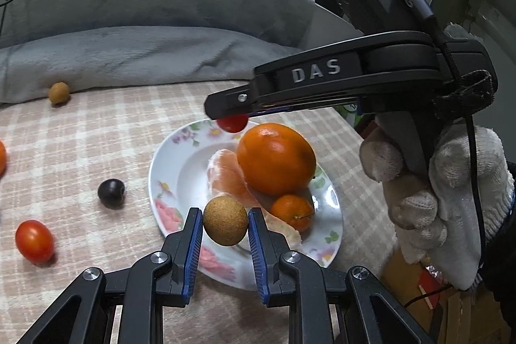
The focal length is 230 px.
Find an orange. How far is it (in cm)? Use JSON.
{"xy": [276, 159], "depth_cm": 18.4}
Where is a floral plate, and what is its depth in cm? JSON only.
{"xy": [177, 179], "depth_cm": 18.6}
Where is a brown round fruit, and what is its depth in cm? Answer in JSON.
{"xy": [224, 214], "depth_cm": 11.2}
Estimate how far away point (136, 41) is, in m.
0.269
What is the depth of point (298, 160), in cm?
18.4
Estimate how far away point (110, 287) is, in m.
0.063
